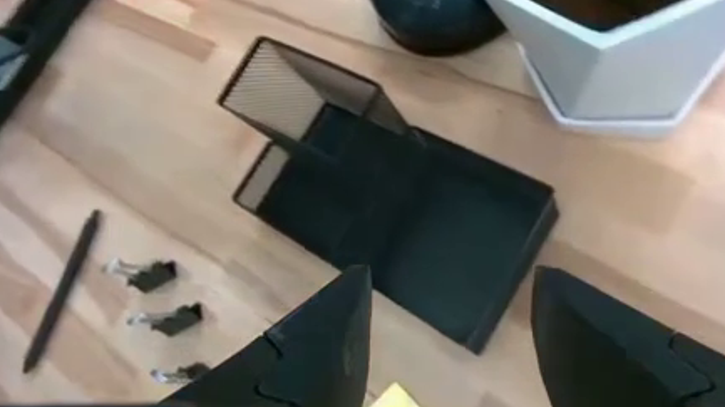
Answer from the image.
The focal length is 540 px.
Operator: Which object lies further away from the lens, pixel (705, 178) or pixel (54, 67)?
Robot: pixel (54, 67)
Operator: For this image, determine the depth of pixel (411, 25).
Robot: 399 millimeters
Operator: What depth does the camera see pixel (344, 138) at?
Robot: 419 millimeters
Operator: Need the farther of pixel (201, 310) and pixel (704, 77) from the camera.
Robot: pixel (201, 310)
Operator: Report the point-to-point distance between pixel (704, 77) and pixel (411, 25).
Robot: 201 millimeters
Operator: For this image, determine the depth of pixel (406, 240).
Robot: 372 millimeters
